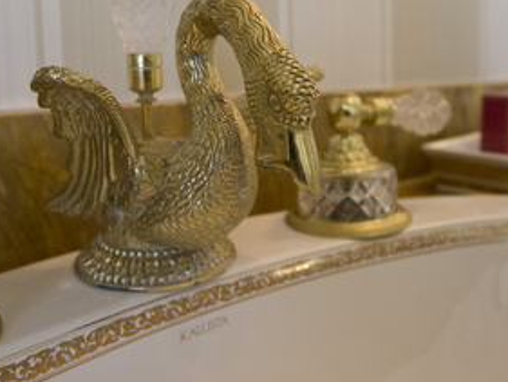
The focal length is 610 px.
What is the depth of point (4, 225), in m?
0.36
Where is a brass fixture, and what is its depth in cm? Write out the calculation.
Pixel: (194, 167)
Endpoints: (78, 276), (281, 40)
Apparent size = sqrt((281 - 78)^2 + (276 - 40)^2) = 311 px
Actual size ≈ 15.2 cm
Distance from the camera = focal length * actual size / apparent size = 610 * 15.2 / 311 = 29.8 cm
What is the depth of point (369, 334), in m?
0.37
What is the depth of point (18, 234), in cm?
36.9
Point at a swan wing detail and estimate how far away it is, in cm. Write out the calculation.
Pixel: (87, 138)
Endpoints: (69, 69), (103, 201)
Apparent size = sqrt((103 - 69)^2 + (201 - 69)^2) = 136 px
Actual size ≈ 7.0 cm
Distance from the camera = focal length * actual size / apparent size = 610 * 7.0 / 136 = 31.4 cm
